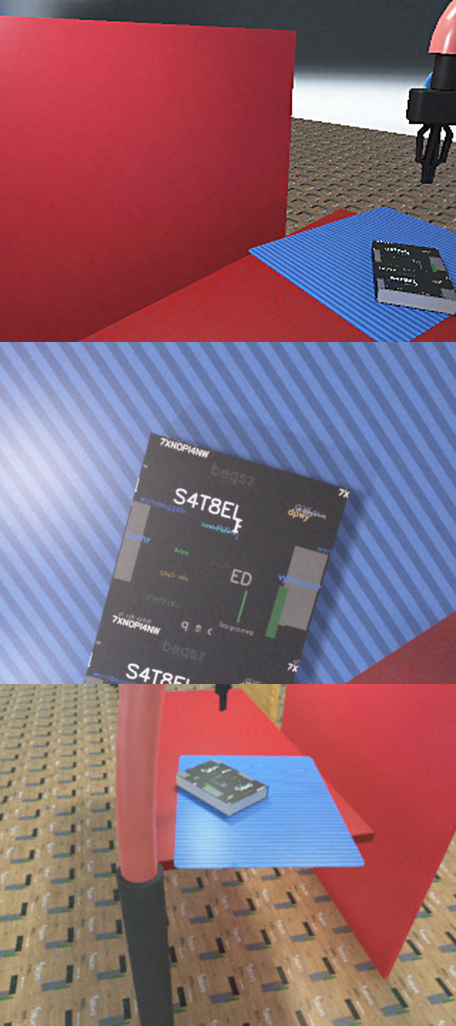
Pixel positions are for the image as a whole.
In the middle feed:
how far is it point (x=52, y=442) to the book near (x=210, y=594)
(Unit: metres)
0.159 m.
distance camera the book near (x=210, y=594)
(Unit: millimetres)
330 mm.
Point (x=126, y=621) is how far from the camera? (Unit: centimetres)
33.1 cm.
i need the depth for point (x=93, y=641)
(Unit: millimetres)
365 mm.
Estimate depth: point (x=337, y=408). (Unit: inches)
14.0 in.
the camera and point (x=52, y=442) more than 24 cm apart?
Yes.
